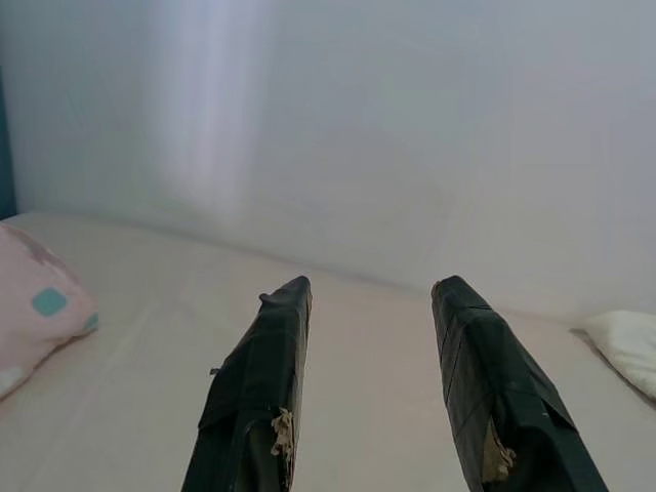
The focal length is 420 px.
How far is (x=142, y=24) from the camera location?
0.755 metres

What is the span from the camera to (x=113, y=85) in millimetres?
786

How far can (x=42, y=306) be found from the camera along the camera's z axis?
51.2cm

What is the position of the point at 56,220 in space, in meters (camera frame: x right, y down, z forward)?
(-0.539, -0.044, 0.836)

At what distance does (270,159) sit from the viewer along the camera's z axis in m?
0.816

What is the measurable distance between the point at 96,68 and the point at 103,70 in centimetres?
1.2

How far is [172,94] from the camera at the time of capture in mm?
787

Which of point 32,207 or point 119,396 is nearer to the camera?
point 119,396

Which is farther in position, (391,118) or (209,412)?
(391,118)

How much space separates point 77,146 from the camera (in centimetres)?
82.1

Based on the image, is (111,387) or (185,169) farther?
(185,169)

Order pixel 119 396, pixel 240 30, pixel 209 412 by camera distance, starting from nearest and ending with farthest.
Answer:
pixel 209 412 < pixel 119 396 < pixel 240 30

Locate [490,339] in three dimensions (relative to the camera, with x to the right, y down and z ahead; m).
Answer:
(0.030, 0.017, 0.074)

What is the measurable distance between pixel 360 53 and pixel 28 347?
0.674m

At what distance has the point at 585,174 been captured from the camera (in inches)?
31.55

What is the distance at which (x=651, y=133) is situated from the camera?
77.8 centimetres

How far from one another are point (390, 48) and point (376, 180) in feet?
0.786

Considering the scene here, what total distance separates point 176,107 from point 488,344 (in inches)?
32.73

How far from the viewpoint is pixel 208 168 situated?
828mm

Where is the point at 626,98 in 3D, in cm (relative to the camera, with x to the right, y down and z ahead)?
(55.9, -26.6, 76.3)

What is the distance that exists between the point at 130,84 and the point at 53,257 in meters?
0.382

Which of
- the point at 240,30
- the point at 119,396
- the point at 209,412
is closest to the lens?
the point at 209,412

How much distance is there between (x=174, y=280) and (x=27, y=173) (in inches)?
16.14
